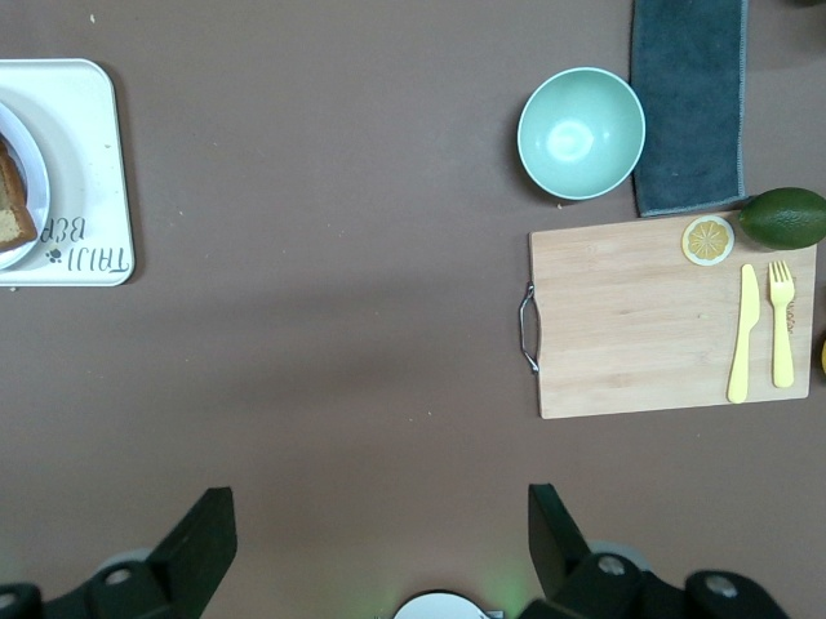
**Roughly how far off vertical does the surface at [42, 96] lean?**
~89 deg

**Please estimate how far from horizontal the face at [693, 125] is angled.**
~1 deg

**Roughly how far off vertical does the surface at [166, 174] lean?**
~90 deg

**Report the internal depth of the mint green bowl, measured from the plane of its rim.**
~0.035 metres

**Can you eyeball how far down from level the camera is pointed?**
~78 deg

